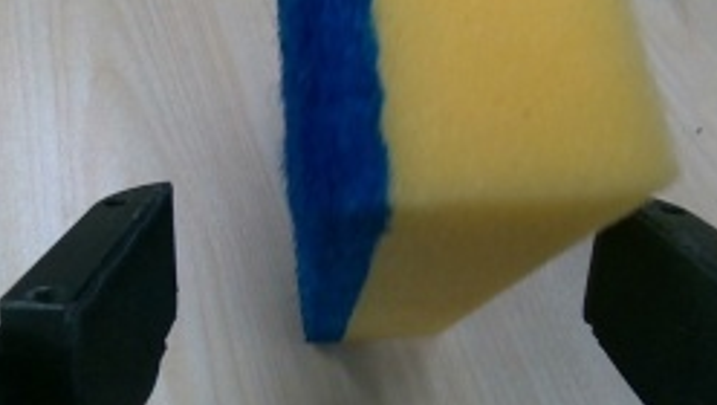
The range from the camera to the spot at [487, 313] is 16.2 cm.
As for the spot at [119, 198] and the spot at [67, 105], the farther away is the spot at [67, 105].
The distance from the camera to the spot at [146, 79] is 17.7 cm.
